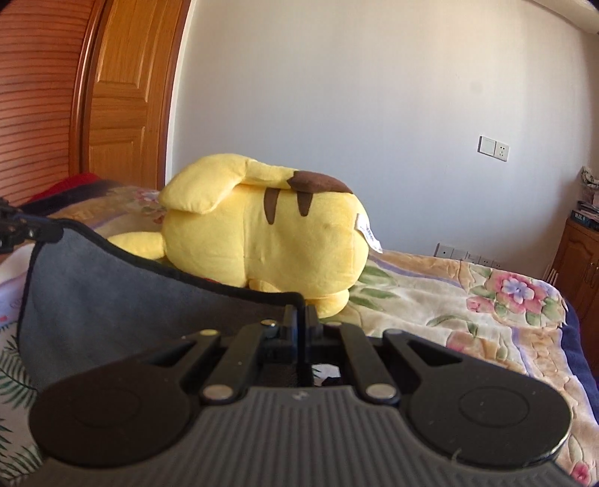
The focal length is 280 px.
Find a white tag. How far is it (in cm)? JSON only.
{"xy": [369, 234], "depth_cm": 42.4}
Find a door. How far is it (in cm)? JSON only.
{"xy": [124, 94], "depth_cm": 113.2}
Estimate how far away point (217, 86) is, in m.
1.408
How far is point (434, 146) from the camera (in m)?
1.159
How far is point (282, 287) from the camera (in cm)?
43.8
